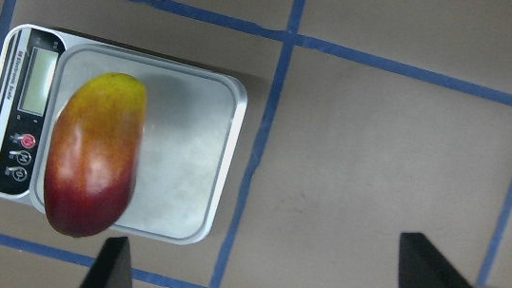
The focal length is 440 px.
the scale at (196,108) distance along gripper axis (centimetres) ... 19
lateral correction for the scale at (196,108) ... left
